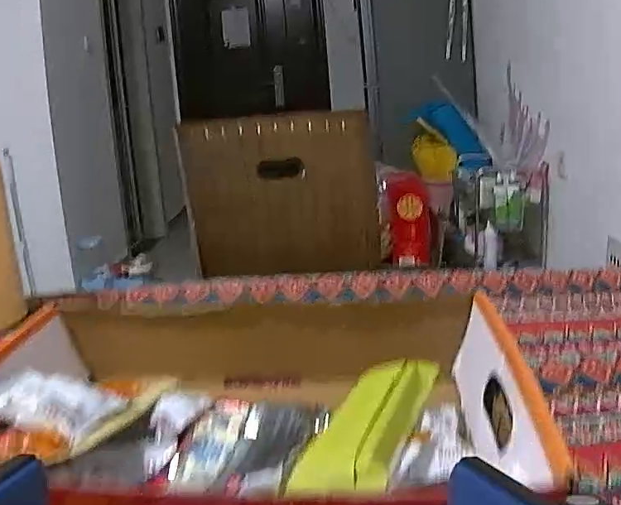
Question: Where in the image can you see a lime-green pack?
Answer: (371, 423)

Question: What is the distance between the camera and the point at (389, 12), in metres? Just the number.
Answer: 2.87

